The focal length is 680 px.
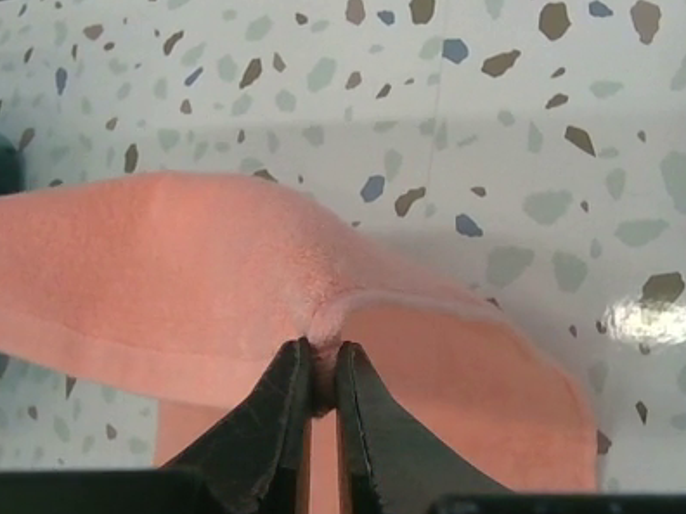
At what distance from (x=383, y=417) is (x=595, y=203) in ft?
0.792

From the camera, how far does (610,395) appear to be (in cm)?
29.6

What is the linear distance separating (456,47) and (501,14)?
2.6 centimetres

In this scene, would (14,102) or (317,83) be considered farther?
(14,102)

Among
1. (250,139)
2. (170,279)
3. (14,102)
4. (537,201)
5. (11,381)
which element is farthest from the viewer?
(14,102)

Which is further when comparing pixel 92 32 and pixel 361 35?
pixel 92 32

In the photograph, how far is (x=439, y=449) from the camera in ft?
0.285

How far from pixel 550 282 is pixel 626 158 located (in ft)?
0.211

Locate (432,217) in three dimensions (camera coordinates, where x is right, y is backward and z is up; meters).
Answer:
(0.045, -0.346, 0.020)

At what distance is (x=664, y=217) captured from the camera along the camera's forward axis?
29.5 centimetres

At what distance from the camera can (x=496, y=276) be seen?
1.071 feet

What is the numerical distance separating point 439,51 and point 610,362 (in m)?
0.177

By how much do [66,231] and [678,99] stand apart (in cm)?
25.5

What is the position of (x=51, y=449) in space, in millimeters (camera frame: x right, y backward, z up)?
(-200, -457, -132)

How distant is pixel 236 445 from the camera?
0.285 feet

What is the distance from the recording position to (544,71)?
328mm

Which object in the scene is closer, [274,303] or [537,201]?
[274,303]

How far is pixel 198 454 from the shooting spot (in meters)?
0.084

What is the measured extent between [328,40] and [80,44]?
212mm

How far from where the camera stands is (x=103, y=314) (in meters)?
0.218

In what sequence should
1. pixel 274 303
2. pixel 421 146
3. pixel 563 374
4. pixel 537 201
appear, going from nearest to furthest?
pixel 274 303
pixel 563 374
pixel 537 201
pixel 421 146

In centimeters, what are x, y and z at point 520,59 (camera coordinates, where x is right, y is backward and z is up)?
(8.6, -33.4, 9.6)

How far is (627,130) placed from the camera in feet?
1.005
